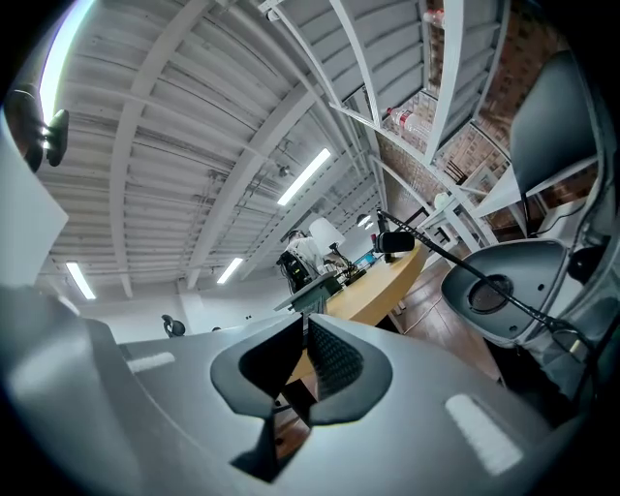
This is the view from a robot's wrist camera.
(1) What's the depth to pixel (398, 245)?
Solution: approx. 0.285 m
